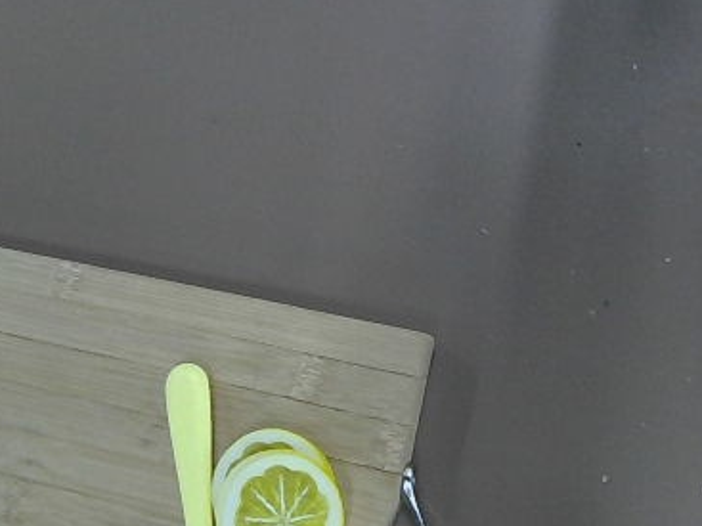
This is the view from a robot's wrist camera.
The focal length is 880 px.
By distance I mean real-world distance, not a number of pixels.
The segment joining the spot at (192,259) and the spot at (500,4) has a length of 7.7 inches.
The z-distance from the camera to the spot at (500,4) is 17.0 inches.
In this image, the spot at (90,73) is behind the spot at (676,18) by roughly 3.3 inches.
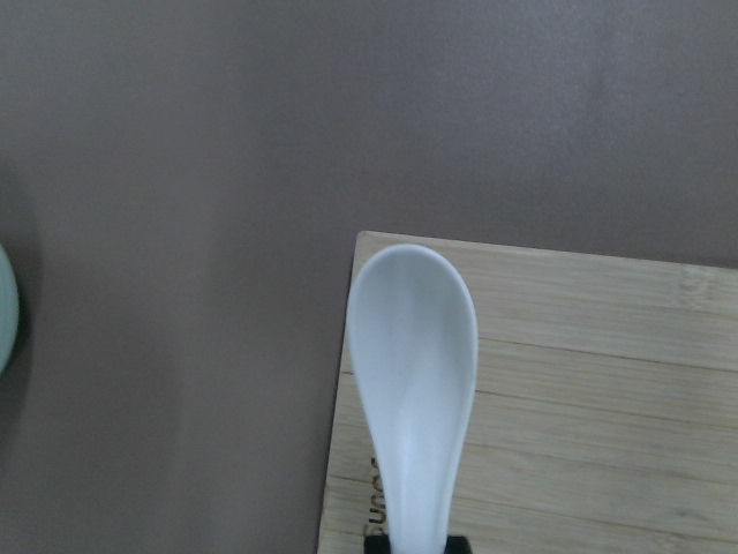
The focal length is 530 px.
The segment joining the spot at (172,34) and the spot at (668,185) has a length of 10.0 inches.
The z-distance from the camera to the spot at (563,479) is 8.7 inches.
